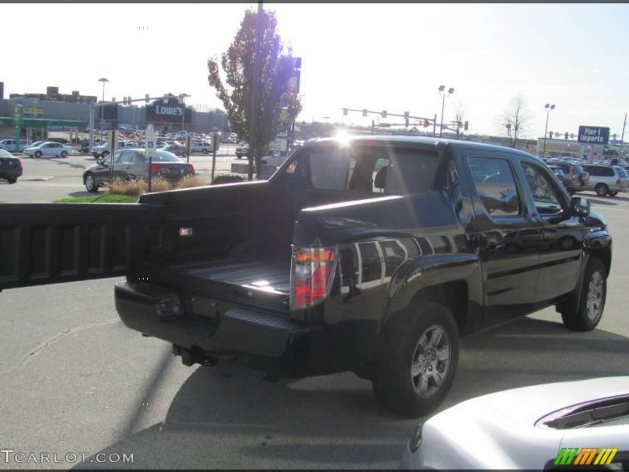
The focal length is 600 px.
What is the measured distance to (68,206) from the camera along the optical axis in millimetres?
3737

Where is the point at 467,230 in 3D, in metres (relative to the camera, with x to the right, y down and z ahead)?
(1.15, -0.04, 4.53)

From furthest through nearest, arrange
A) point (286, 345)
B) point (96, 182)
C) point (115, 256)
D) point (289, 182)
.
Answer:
point (96, 182) > point (289, 182) > point (115, 256) > point (286, 345)

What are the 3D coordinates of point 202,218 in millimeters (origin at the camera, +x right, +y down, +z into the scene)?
(-898, -145, 4816)

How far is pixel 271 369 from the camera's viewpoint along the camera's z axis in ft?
11.5

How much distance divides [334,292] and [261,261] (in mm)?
1784

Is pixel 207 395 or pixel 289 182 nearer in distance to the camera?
pixel 207 395

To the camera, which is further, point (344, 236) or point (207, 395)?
point (207, 395)

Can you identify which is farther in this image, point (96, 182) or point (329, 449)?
point (96, 182)

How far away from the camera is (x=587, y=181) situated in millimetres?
35194

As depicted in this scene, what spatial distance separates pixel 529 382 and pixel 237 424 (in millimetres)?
2446

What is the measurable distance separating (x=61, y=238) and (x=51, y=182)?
2742cm

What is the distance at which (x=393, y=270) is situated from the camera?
3.83 m

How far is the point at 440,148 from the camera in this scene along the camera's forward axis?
15.4 feet

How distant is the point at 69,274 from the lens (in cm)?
381

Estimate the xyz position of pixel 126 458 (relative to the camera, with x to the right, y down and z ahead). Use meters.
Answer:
(-1.10, 1.30, 3.50)

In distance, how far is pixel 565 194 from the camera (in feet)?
19.8

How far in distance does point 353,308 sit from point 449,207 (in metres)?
1.31

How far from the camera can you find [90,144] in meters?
64.7

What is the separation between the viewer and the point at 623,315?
7570 mm

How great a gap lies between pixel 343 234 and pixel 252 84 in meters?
16.3

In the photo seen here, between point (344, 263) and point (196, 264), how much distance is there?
5.27ft

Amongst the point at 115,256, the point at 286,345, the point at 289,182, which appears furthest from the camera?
the point at 289,182
